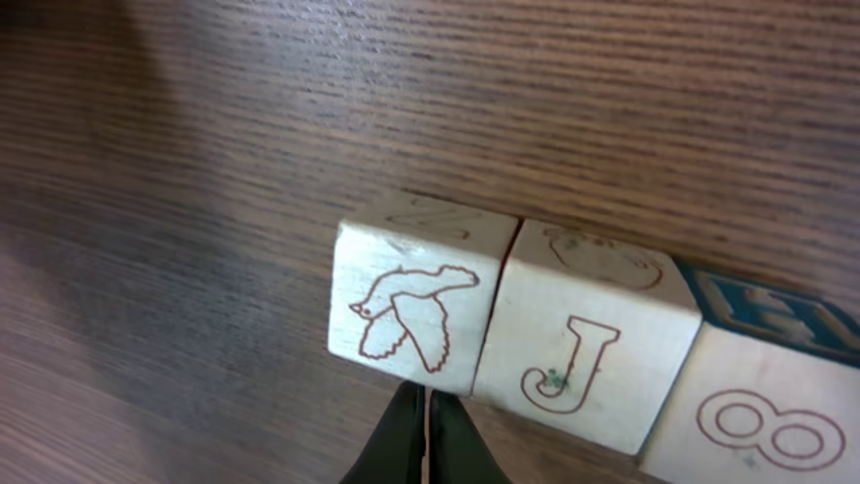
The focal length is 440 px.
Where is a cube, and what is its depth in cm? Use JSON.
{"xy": [595, 323], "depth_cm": 6.9}
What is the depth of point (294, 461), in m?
0.149
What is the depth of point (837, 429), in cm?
6.2
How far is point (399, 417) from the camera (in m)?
0.074
